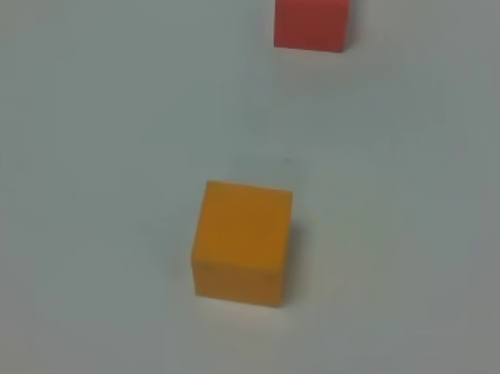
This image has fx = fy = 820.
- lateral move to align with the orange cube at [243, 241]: right by 2 centimeters
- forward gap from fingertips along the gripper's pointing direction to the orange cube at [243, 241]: 21 centimeters
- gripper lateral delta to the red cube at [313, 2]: right by 6 centimeters
